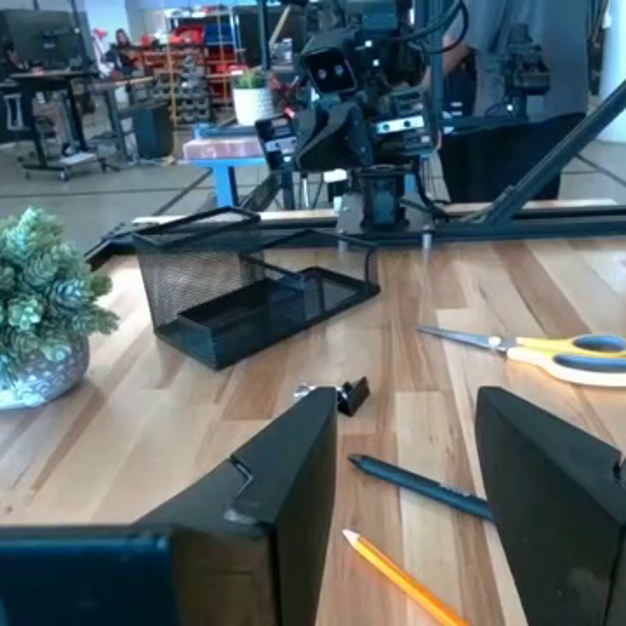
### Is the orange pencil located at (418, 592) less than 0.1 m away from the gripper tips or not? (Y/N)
N.

